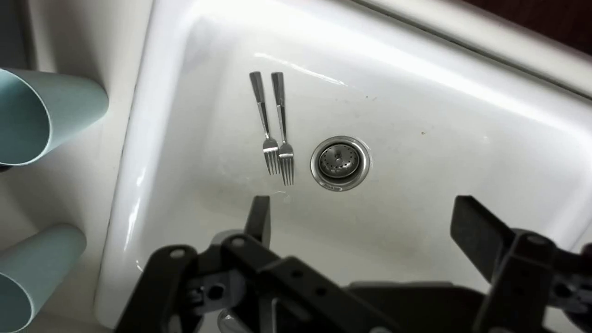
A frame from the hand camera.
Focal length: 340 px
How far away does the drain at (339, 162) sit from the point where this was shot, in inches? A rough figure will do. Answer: The depth is 26in.
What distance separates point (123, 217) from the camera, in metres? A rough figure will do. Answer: Close to 0.47m.
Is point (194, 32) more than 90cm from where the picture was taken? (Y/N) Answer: N
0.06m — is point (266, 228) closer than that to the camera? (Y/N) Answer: N
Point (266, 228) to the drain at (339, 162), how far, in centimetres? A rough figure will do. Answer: That's roughly 53cm.
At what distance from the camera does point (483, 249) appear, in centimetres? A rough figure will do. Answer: 13cm from the camera.
